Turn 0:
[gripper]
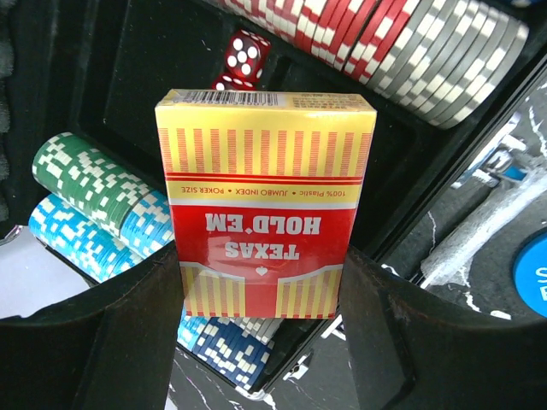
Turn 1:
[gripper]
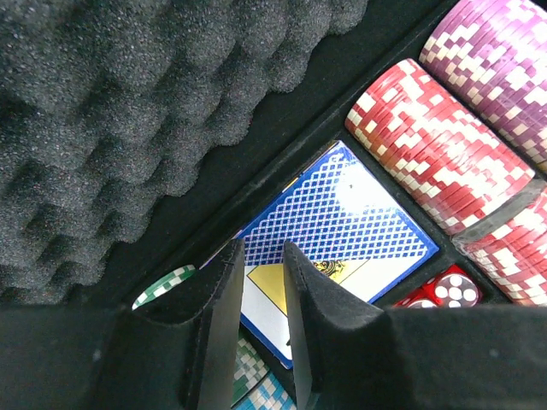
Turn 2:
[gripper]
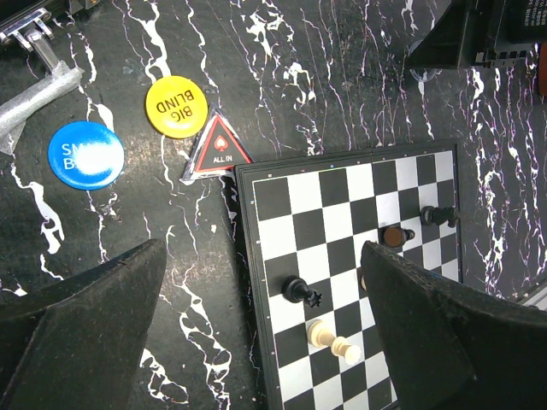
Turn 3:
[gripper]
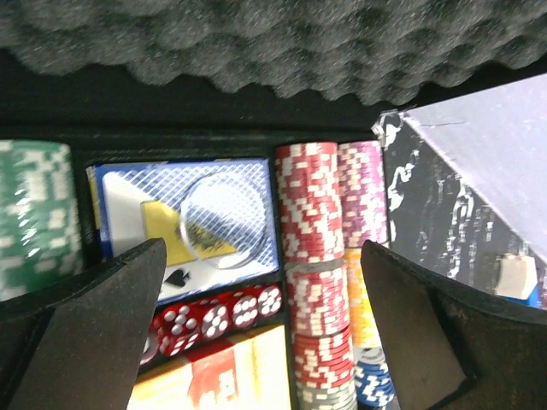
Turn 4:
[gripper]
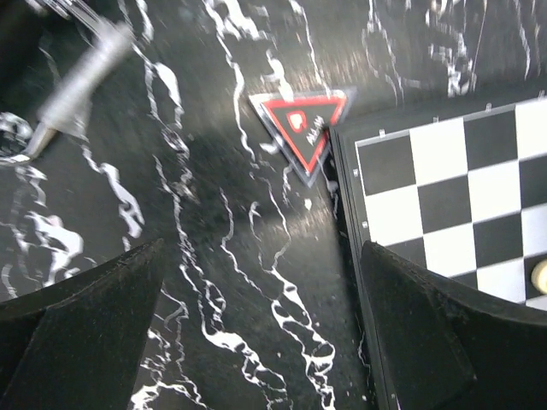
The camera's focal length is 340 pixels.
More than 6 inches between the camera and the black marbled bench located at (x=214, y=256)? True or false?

True.

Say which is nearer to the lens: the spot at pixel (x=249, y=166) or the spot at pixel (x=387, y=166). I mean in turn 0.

Pretty sure it's the spot at pixel (x=249, y=166).

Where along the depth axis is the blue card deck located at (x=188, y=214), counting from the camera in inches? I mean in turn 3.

I'd say 6.4 inches.

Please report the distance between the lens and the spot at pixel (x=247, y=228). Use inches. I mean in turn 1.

It's about 6.1 inches away.

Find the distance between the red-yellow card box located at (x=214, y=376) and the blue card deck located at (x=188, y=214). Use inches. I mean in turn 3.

Straight line: 3.3 inches.

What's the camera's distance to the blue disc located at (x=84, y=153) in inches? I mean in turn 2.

It's about 9.5 inches away.

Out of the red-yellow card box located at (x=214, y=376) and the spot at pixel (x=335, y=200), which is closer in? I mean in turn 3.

The red-yellow card box located at (x=214, y=376).

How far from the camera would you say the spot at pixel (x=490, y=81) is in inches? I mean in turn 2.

Somewhere near 19.5 inches.

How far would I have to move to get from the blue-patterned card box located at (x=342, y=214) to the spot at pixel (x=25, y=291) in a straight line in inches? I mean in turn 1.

It comes to 5.9 inches.

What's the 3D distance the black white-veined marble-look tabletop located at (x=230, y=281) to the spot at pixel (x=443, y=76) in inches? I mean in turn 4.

They're about 8.1 inches apart.

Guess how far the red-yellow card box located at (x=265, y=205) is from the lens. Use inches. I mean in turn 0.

4.5 inches from the camera.

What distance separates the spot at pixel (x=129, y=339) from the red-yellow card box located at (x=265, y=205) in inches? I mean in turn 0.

My estimate is 2.3 inches.

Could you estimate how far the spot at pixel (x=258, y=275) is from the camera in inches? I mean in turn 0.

Its depth is about 5.1 inches.

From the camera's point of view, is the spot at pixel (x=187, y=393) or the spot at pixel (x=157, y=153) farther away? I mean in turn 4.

That's the spot at pixel (x=187, y=393).

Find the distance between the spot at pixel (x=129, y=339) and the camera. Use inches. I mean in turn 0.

Roughly 3.2 inches.

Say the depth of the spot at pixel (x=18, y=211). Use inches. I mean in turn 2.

9.0 inches, roughly.

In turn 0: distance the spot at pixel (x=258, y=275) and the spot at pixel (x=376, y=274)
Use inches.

1.9 inches or so.

